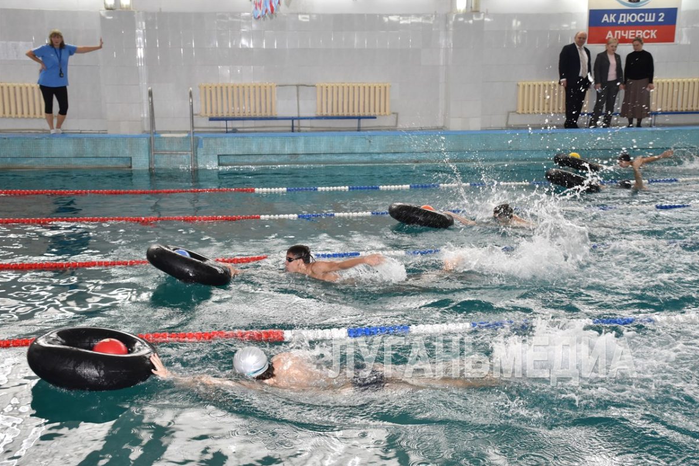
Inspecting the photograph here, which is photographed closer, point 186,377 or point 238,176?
point 186,377

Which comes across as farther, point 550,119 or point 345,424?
point 550,119

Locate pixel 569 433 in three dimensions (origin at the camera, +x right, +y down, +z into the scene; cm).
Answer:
(92, 84, 291)

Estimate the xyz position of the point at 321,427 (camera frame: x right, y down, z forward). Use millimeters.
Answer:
(-120, 841, 3004)

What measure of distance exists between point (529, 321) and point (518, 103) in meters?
8.87

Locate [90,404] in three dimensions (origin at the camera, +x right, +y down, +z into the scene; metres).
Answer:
(-1.22, 0.81, 3.27)

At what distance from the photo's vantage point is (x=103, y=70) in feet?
36.2

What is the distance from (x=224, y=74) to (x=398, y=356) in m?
8.97

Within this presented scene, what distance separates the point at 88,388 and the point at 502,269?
9.69ft

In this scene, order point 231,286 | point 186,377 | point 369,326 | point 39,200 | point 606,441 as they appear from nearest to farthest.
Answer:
point 606,441
point 186,377
point 369,326
point 231,286
point 39,200

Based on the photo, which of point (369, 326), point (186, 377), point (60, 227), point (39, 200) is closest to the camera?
point (186, 377)

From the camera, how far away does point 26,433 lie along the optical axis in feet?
9.82

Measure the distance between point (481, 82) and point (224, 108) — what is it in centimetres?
437

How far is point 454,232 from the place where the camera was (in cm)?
624

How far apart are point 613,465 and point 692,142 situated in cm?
990

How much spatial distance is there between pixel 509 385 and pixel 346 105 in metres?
9.08

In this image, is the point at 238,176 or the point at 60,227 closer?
the point at 60,227

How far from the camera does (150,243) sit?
6.00 metres

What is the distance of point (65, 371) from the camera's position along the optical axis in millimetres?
3078

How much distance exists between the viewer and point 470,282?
15.7 feet

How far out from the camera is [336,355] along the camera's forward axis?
145 inches

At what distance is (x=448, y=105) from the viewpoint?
12.0m

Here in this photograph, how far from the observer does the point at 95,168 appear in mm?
10054
